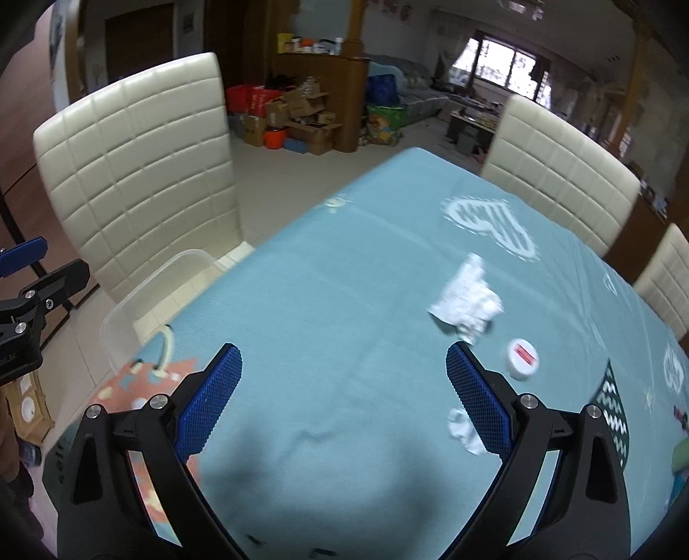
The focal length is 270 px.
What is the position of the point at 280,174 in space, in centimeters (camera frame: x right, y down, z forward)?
(-46.1, -74.9, 181.0)

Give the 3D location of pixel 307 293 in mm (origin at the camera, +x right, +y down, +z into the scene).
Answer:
(-33, 15, 236)

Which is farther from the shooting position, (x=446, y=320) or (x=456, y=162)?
(x=456, y=162)

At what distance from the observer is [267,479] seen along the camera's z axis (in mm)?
133

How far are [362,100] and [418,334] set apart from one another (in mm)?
2236

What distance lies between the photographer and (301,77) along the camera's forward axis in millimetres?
1797

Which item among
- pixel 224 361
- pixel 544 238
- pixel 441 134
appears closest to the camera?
pixel 224 361

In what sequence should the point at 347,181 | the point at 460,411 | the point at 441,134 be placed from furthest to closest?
the point at 441,134, the point at 347,181, the point at 460,411

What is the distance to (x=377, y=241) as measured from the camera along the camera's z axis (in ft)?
0.952

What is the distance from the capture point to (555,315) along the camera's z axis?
248 millimetres

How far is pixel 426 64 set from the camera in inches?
156.87

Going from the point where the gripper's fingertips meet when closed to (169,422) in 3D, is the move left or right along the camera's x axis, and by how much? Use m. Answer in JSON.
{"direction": "left", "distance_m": 0.053}

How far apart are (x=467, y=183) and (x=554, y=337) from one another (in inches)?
12.08

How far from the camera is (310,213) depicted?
31.6 cm

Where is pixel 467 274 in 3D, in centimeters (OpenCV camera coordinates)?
(11.5, -0.2, 22.9)

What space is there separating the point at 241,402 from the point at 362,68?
2236 mm

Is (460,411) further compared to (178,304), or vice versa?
(178,304)

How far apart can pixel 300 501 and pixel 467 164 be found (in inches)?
114.92

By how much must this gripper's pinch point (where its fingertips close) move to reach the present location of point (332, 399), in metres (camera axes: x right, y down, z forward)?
(-0.009, 0.052, 0.049)

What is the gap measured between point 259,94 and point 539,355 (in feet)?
7.993

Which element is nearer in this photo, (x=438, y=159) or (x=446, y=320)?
(x=446, y=320)

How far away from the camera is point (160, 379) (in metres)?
0.163

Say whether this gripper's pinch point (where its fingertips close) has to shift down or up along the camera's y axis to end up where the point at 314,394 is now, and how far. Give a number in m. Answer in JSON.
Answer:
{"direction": "down", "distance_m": 0.049}

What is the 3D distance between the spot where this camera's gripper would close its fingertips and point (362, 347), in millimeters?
82

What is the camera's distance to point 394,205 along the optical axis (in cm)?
34.0

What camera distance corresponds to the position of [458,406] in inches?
7.06

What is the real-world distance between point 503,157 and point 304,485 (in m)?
0.660
